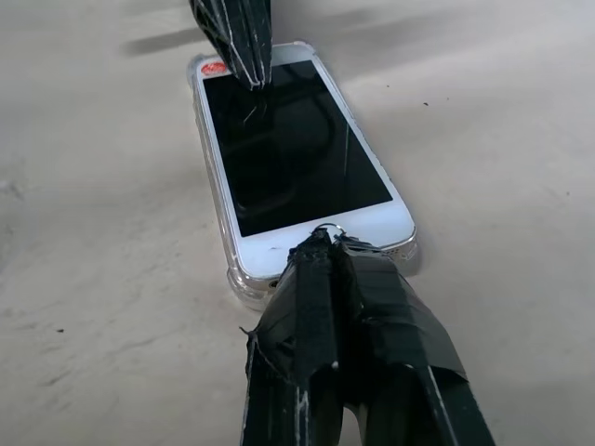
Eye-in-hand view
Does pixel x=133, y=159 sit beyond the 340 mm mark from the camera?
No
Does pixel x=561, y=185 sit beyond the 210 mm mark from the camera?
No
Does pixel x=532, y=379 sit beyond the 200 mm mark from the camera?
No
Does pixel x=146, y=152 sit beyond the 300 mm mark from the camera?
No
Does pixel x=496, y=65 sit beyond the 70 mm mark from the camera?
Yes
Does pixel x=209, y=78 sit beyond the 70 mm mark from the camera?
Yes
